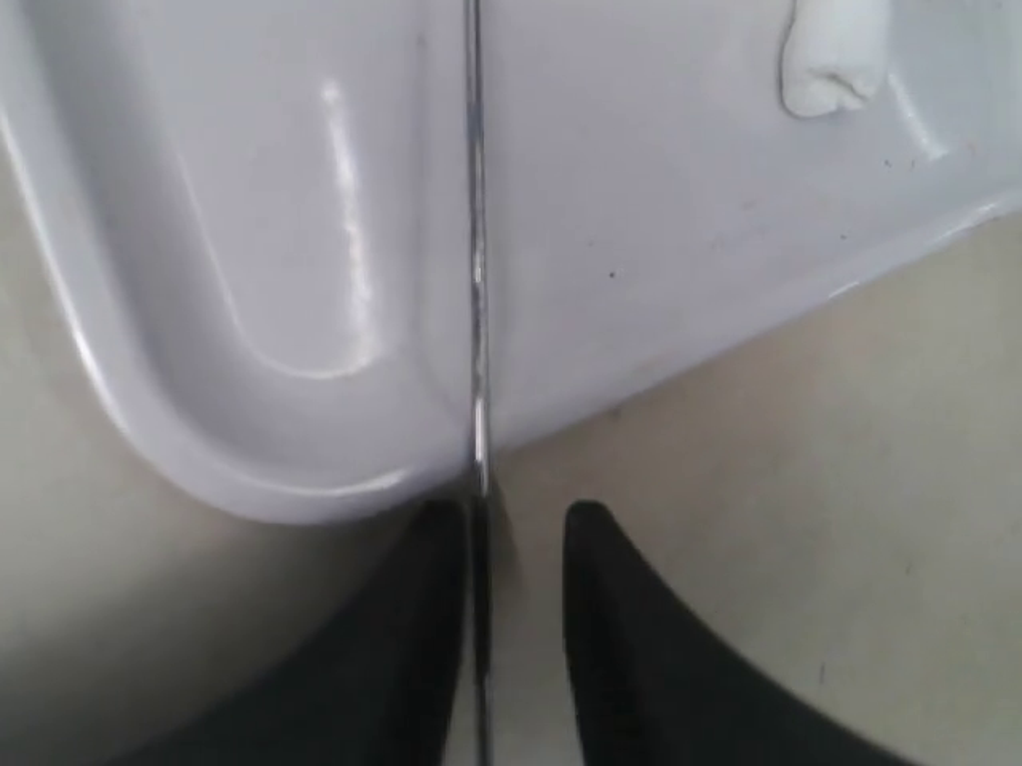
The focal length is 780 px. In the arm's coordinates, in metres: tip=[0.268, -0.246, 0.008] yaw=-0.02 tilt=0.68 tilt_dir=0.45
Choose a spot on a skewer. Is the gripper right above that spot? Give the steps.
Skewer: pixel (475, 238)
Where the gripper would land: (478, 537)
Error right in the image ≈ 0.000 m
Error up in the image ≈ 0.049 m
Image right, in the arm's axes = (cos(yaw), sin(yaw)) = (cos(-0.02), sin(-0.02)) = (1.000, -0.020)
Image up, in the arm's axes = (-sin(yaw), cos(yaw)) = (0.020, 1.000)
Move = error right · image right + error up · image up = 0.000 · (1.000, -0.020) + 0.049 · (0.020, 1.000) = (0.001, 0.049) m
New position = tip + move = (0.268, -0.246) + (0.001, 0.049) = (0.269, -0.197) m
Length of the move = √(0.001² + 0.049²) = 0.049 m
Lined up (within 0.02 m)? 0.049 ≥ 0.02, so no
